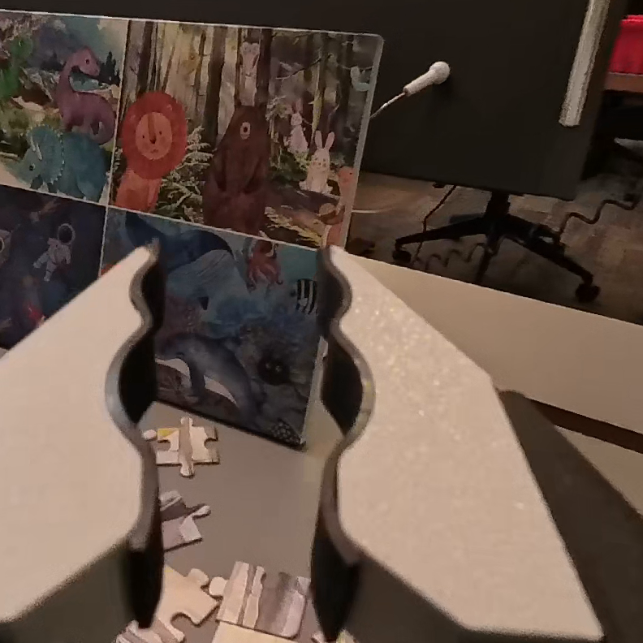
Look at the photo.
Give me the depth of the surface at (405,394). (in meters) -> Maybe 0.094 m.
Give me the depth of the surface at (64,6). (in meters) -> Maybe 0.424 m.
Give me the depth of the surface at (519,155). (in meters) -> Maybe 0.346 m.
